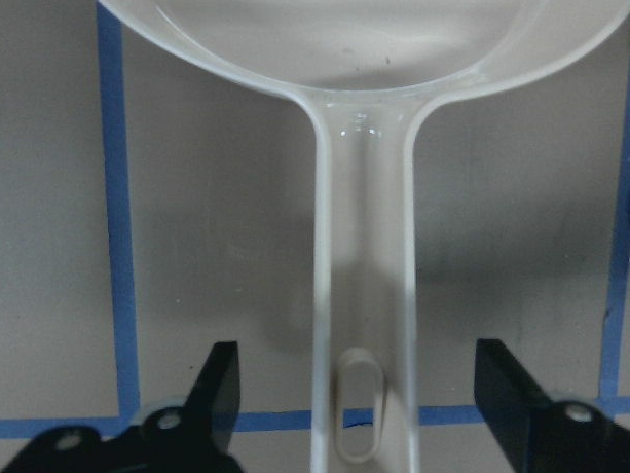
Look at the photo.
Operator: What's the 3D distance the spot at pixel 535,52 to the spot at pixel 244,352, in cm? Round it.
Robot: 18
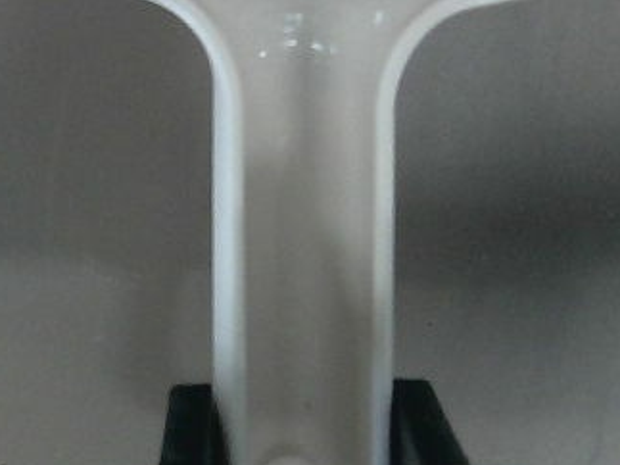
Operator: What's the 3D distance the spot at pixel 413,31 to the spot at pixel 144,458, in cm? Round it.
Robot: 14
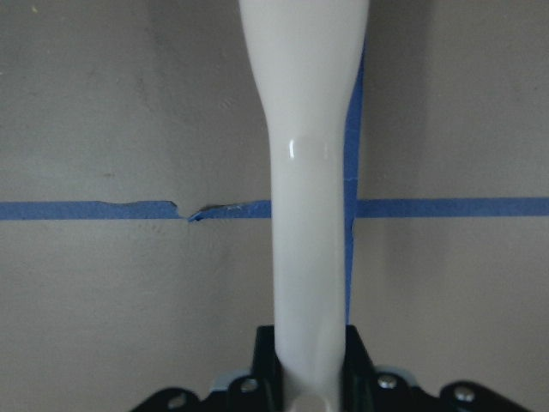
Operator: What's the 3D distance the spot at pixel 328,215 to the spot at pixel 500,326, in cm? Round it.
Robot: 16
